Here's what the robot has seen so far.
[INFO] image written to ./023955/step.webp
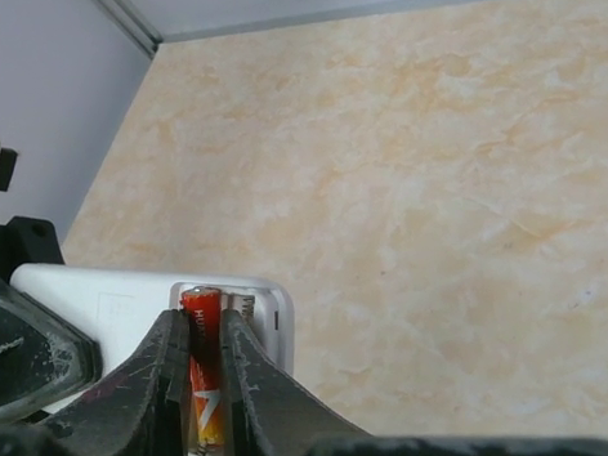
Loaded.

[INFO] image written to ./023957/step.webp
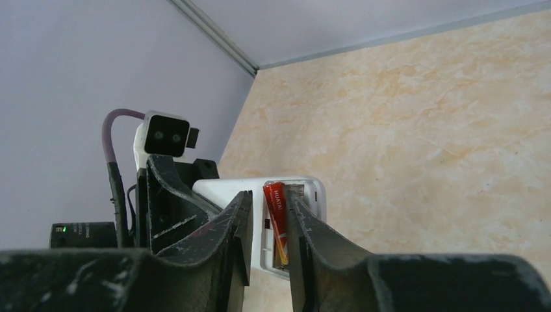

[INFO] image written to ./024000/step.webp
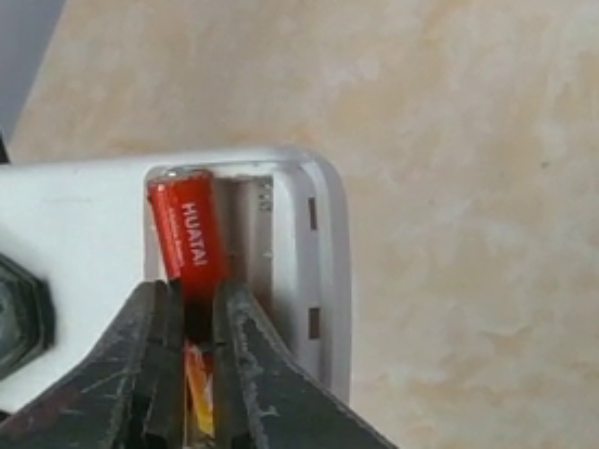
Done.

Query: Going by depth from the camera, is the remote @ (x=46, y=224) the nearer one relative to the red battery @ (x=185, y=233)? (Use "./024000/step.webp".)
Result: No
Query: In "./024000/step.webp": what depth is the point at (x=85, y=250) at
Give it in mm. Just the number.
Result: 174
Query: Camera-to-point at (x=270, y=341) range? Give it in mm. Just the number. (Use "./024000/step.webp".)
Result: 114
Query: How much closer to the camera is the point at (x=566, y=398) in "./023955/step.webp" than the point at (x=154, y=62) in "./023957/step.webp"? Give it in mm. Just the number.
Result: 299
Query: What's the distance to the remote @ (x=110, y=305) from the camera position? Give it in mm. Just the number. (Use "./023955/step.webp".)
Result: 169
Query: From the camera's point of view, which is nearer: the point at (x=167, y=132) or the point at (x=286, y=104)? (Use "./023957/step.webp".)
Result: point at (x=167, y=132)
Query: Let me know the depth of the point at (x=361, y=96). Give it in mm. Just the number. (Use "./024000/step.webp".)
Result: 575
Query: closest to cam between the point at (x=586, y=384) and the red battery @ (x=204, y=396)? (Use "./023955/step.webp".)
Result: red battery @ (x=204, y=396)
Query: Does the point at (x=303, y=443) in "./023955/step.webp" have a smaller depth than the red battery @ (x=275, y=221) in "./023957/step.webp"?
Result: Yes
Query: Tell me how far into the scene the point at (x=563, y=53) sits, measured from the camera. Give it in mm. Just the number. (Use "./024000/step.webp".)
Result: 510
